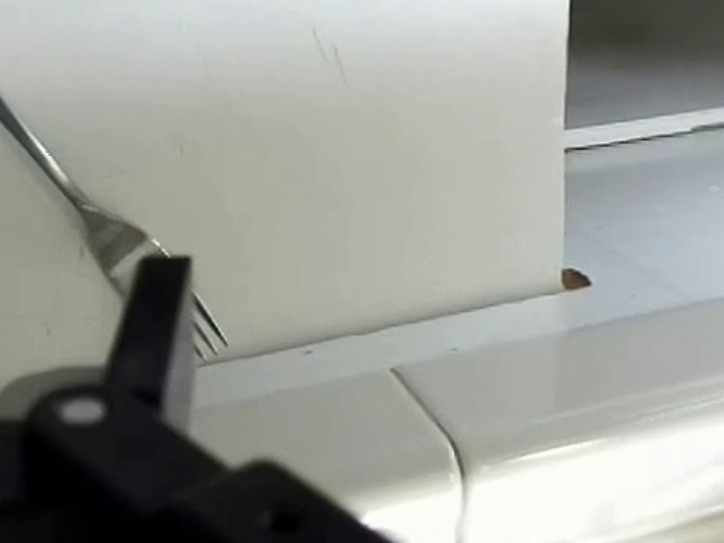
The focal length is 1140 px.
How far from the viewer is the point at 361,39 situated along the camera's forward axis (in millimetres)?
422

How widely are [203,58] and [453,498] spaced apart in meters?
0.17

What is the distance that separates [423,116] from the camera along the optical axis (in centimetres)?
44.1

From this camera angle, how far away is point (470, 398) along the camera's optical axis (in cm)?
41.3

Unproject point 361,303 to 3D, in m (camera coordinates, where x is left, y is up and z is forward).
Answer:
(0.001, -0.012, 0.459)

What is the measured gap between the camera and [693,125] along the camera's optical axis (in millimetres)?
738

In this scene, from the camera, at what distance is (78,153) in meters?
0.40

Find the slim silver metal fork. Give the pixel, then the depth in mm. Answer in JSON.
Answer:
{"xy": [25, 134], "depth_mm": 384}

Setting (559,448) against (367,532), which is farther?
(559,448)

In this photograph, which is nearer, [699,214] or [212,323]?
[212,323]

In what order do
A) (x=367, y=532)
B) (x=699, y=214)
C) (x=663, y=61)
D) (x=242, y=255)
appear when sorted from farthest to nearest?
(x=663, y=61), (x=699, y=214), (x=242, y=255), (x=367, y=532)

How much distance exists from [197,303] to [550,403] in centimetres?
13.3

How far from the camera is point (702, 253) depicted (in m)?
0.54

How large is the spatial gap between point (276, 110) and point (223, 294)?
0.241 ft

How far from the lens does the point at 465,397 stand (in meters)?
0.41

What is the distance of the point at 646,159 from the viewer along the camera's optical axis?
68.9 centimetres

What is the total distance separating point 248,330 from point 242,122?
0.271ft

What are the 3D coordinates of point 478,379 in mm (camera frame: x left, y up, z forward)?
(-42, -39, 427)
